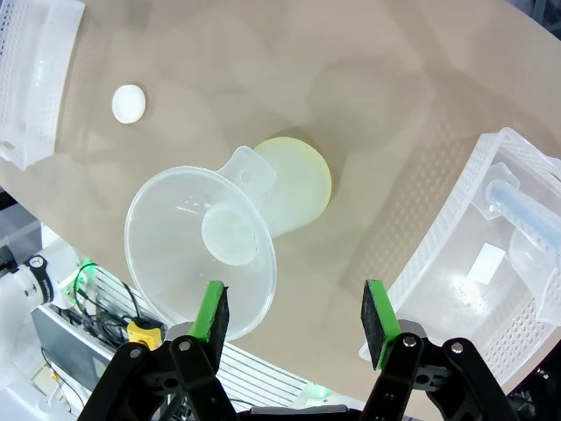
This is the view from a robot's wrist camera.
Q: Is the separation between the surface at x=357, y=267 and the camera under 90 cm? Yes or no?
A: yes
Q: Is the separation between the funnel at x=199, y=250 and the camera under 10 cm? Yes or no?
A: no
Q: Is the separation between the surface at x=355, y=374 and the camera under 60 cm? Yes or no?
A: yes
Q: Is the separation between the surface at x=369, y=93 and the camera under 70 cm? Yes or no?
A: yes
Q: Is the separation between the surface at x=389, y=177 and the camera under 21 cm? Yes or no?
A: no
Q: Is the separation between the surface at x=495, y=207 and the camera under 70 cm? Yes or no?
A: yes
